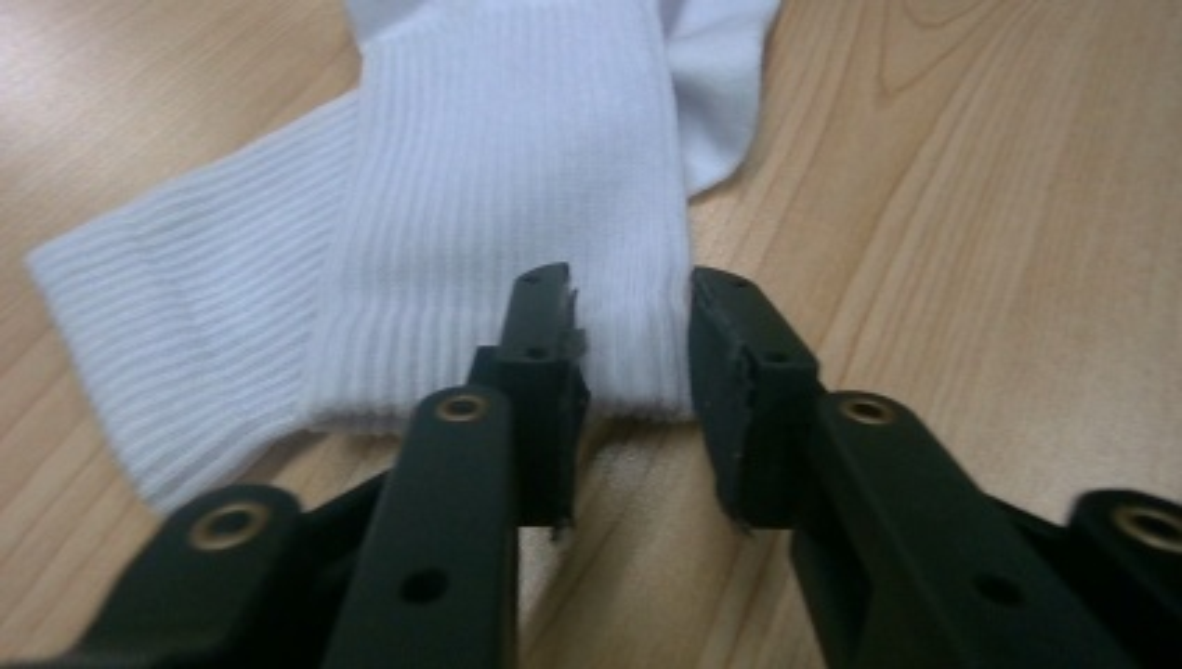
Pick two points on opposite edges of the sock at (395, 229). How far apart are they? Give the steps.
Physical span ≈ 14.4 cm
Edges: (45, 295), (730, 167)
Apparent span = √((730 - 45)² + (295 - 167)²) = 697 px
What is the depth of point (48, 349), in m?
0.123
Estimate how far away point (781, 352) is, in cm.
7.5
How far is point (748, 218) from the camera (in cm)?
12.7
